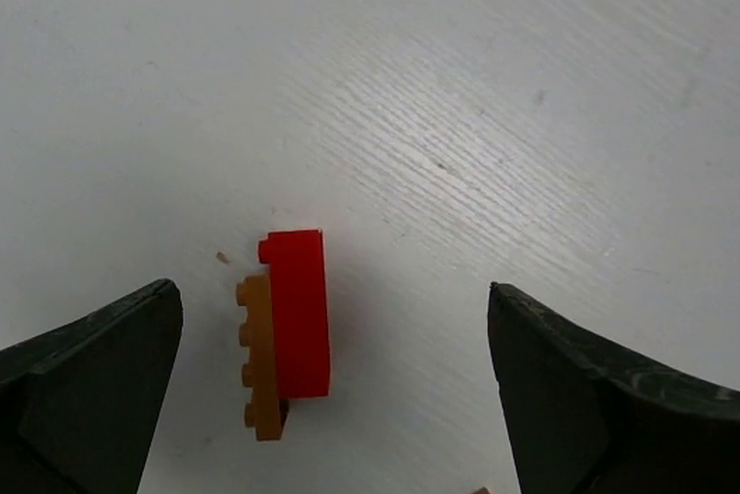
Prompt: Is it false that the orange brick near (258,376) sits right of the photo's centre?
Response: Yes.

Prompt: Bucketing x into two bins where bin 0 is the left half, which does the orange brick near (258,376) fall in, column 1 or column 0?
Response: Column 0.

